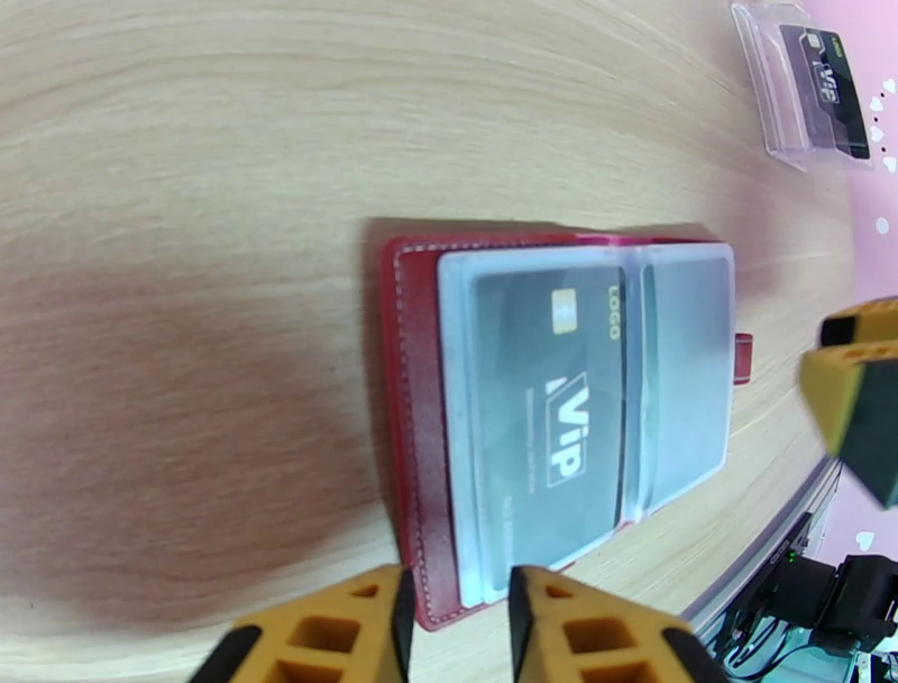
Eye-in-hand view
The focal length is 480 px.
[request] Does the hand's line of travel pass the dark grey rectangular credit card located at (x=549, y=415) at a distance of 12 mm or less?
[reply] no
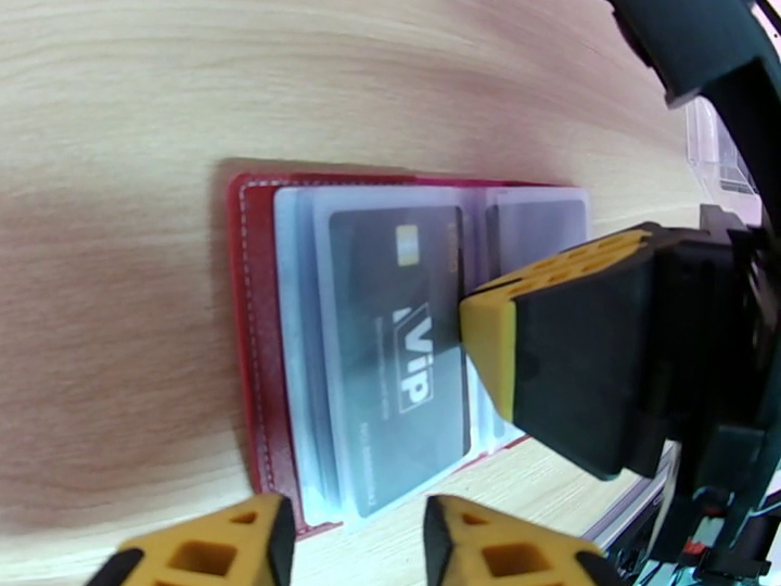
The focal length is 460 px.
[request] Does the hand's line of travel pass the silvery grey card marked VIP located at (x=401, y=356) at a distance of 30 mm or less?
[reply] yes
